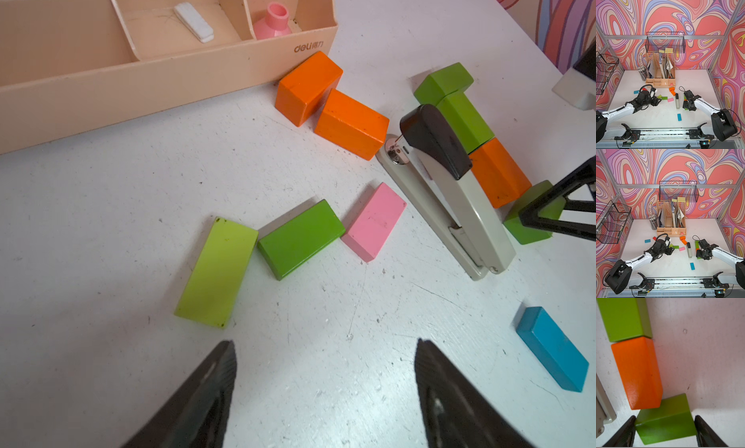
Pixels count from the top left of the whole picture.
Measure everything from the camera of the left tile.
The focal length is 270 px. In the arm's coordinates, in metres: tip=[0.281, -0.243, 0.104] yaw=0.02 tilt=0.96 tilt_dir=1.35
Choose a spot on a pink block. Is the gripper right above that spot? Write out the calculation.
Pink block: at (374, 220)
Where the gripper would land: (279, 351)
Gap right in the image ≈ 0.068 m
Gap up in the image ≈ 0.087 m
Image right, in the arm's axes = (cos(yaw), sin(yaw)) = (cos(0.02), sin(0.02)) = (1.000, 0.020)
Image up, in the arm's axes = (-sin(yaw), cos(yaw)) = (-0.020, 1.000)
Move = gap right × image right + gap up × image up = 0.068 × (1.000, 0.020) + 0.087 × (-0.020, 1.000) = (0.066, 0.088) m
Target = tip + move = (0.281, -0.243) + (0.066, 0.088) = (0.347, -0.155) m
Length of the move = √(0.066² + 0.088²) = 0.110 m
Lined up (within 0.02 m)? 0.110 ≥ 0.02, so no
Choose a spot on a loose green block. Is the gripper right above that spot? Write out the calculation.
Loose green block: at (299, 239)
Where the gripper would land: (279, 351)
Gap right in the image ≈ 0.007 m
Gap up in the image ≈ 0.066 m
Image right, in the arm's axes = (cos(yaw), sin(yaw)) = (cos(0.02), sin(0.02)) = (1.000, 0.020)
Image up, in the arm's axes = (-sin(yaw), cos(yaw)) = (-0.020, 1.000)
Move = gap right × image right + gap up × image up = 0.007 × (1.000, 0.020) + 0.066 × (-0.020, 1.000) = (0.006, 0.066) m
Target = tip + move = (0.281, -0.243) + (0.006, 0.066) = (0.287, -0.177) m
Length of the move = √(0.006² + 0.066²) = 0.066 m
Lined up (within 0.02 m)? 0.066 ≥ 0.02, so no
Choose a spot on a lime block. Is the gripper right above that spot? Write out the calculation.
Lime block: at (217, 272)
Where the gripper would land: (279, 351)
Gap right in the image ≈ -0.043 m
Gap up in the image ≈ 0.041 m
Image right, in the arm's axes = (cos(yaw), sin(yaw)) = (cos(0.02), sin(0.02)) = (1.000, 0.020)
Image up, in the arm's axes = (-sin(yaw), cos(yaw)) = (-0.020, 1.000)
Move = gap right × image right + gap up × image up = -0.043 × (1.000, 0.020) + 0.041 × (-0.020, 1.000) = (-0.044, 0.040) m
Target = tip + move = (0.281, -0.243) + (-0.044, 0.040) = (0.237, -0.203) m
Length of the move = √((-0.044)² + 0.040²) = 0.059 m
Lined up (within 0.02 m)? 0.059 ≥ 0.02, so no
